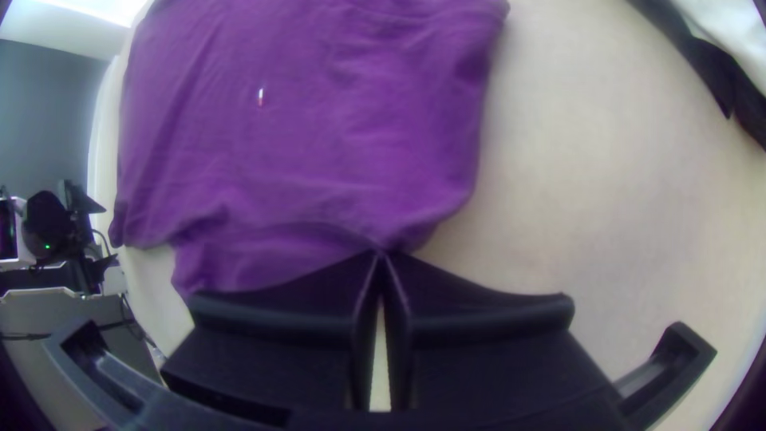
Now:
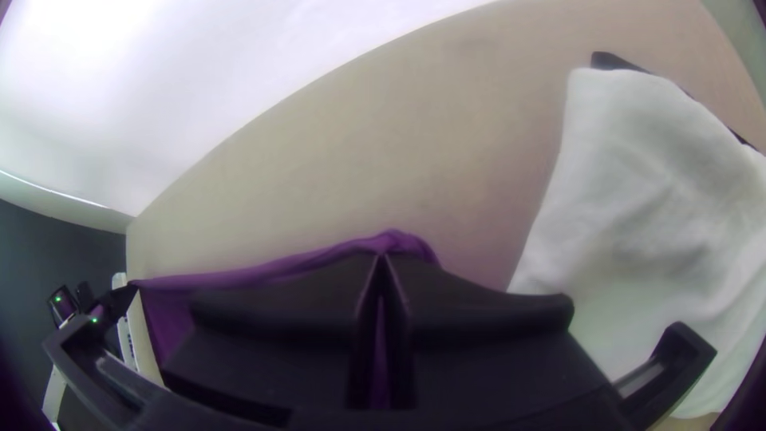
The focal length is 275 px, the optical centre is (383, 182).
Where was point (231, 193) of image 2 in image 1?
out of view
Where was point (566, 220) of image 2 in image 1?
moved
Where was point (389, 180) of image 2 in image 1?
out of view
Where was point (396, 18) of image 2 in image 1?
out of view
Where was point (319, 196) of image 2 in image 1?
out of view
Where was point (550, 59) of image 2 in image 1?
out of view
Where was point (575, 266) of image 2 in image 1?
moved
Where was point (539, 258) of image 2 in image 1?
moved
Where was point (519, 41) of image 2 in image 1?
out of view
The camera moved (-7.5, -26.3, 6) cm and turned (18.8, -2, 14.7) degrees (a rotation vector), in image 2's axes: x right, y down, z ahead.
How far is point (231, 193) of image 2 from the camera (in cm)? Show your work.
Match in image 1: out of view, so can't triangulate
Depth ≈ 26.7 cm
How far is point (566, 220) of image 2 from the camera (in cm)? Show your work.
Match in image 1: it moved, so can't triangulate
Depth ≈ 8.5 cm
